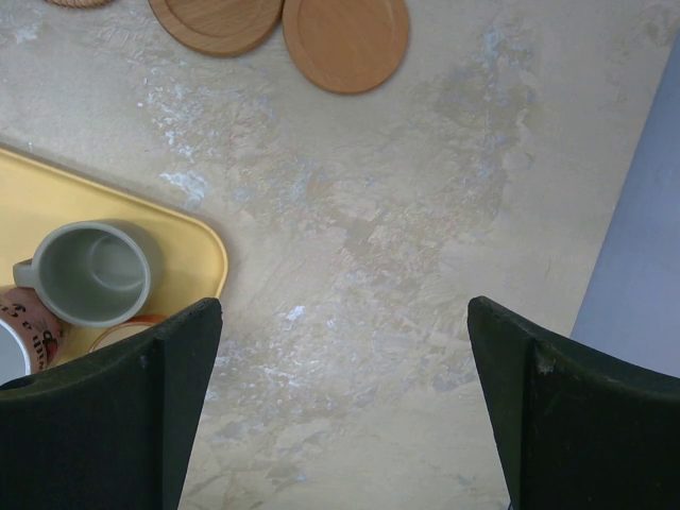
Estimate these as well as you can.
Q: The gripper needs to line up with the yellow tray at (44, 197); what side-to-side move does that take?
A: Left 208 mm.
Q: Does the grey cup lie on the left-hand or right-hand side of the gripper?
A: Left.
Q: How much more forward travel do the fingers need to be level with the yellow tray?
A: 131 mm.
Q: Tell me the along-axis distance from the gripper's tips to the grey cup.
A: 95 mm.
